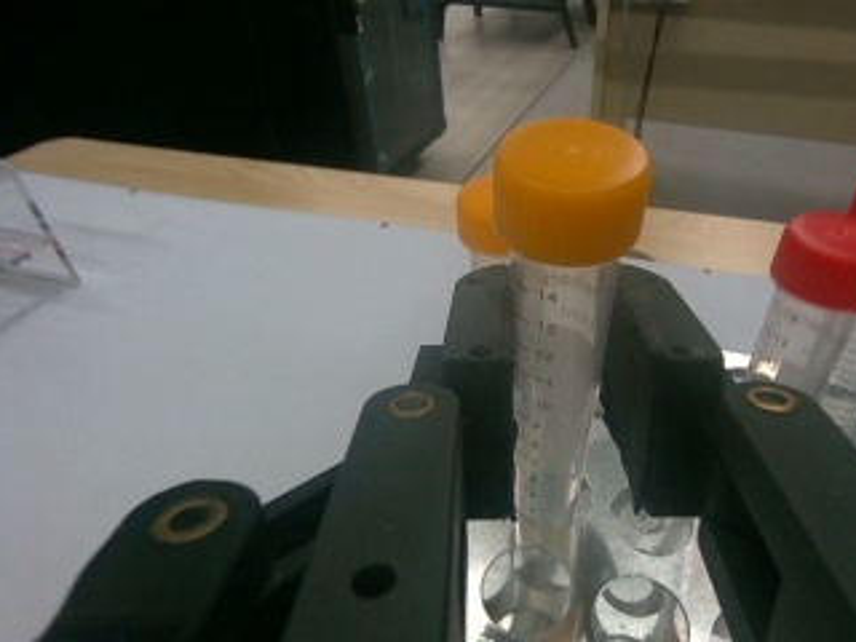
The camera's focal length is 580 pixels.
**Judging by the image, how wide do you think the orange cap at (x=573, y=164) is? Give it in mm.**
Around 19 mm across.

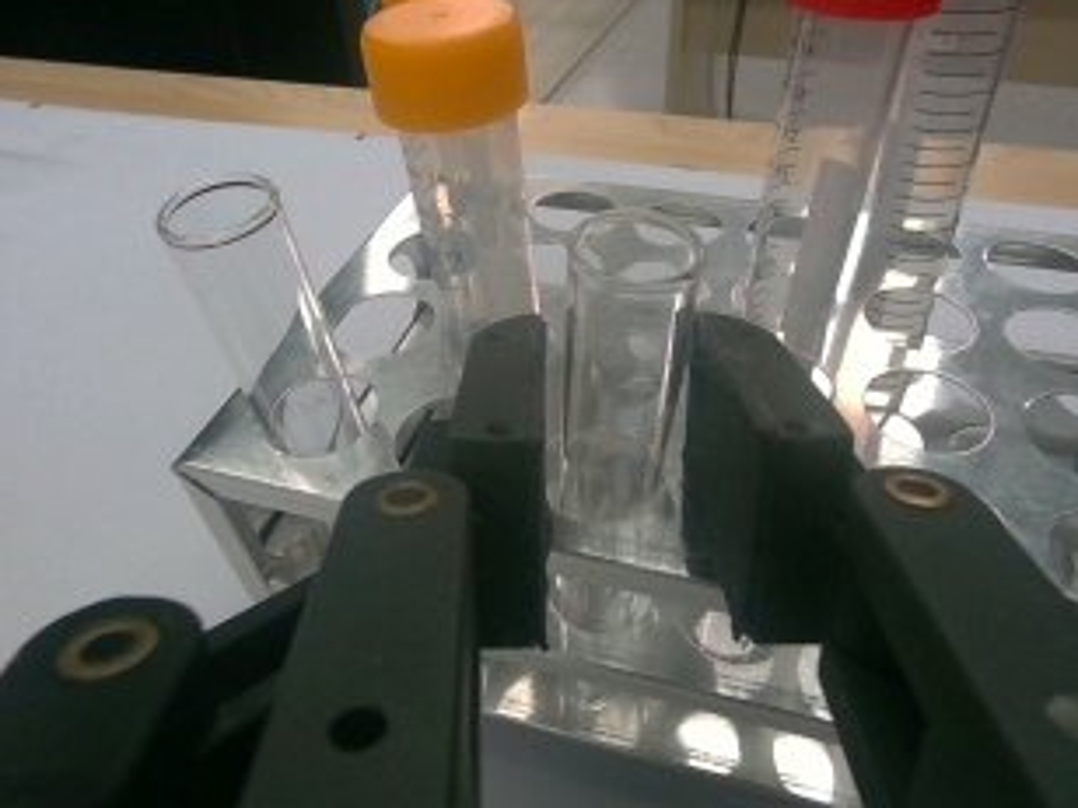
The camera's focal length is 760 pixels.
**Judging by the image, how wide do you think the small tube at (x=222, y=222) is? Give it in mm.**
Around 14 mm across.

